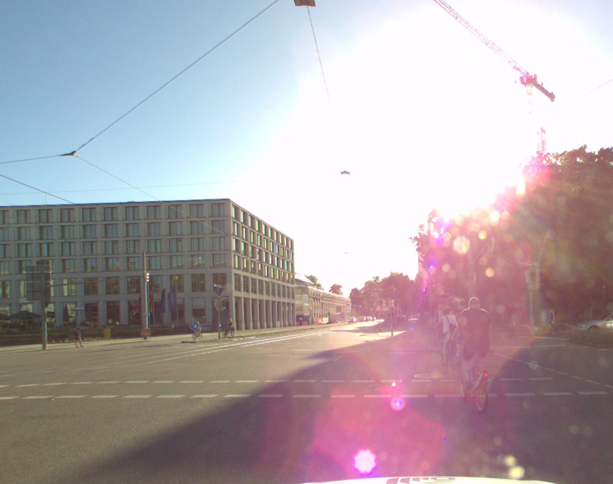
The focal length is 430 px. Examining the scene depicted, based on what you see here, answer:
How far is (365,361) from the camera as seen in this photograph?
530 inches

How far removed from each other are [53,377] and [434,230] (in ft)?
115

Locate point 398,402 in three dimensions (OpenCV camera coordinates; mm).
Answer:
(1622, 2776, 7101)

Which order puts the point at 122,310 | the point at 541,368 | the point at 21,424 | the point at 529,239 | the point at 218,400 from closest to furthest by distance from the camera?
the point at 21,424, the point at 218,400, the point at 541,368, the point at 529,239, the point at 122,310

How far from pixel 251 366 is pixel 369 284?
57850 mm

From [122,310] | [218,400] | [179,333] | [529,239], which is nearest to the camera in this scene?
[218,400]

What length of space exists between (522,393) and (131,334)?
6168 cm

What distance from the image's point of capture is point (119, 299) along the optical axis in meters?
84.2

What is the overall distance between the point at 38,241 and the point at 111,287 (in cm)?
1504

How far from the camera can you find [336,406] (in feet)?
22.8

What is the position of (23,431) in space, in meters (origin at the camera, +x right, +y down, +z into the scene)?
(-3.67, 2.58, 6.56)

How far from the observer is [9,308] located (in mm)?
88831

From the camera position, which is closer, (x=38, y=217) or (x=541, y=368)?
(x=541, y=368)

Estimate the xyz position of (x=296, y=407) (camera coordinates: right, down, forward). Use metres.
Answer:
(-0.14, 2.75, 7.19)

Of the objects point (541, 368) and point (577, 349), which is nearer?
point (541, 368)

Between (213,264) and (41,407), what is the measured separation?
7380 centimetres

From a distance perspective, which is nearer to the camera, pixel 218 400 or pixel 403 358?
pixel 218 400

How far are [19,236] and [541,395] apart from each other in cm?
9919

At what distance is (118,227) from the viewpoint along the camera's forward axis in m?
86.2

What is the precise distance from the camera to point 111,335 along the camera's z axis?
62909 mm

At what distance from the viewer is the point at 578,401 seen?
6044 mm

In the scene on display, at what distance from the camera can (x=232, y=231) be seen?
8172cm

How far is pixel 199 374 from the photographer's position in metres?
12.2
